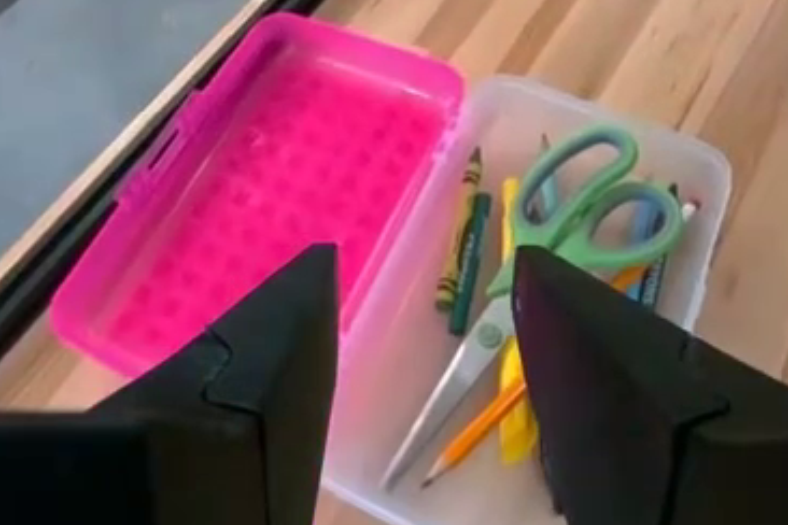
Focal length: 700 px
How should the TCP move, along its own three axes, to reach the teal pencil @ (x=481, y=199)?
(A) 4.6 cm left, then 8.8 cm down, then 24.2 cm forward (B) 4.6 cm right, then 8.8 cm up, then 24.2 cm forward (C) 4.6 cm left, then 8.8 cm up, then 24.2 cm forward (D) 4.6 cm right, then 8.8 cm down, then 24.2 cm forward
(D) 4.6 cm right, then 8.8 cm down, then 24.2 cm forward
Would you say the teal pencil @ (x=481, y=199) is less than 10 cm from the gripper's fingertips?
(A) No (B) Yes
(A) No
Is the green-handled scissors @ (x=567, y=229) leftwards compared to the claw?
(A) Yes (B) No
(B) No
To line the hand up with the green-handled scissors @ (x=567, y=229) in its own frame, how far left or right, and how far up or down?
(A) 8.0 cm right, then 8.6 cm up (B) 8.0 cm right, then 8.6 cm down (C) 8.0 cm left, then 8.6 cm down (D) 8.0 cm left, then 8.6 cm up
(B) 8.0 cm right, then 8.6 cm down
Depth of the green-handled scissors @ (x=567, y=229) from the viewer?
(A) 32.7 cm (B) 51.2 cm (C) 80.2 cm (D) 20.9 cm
(A) 32.7 cm
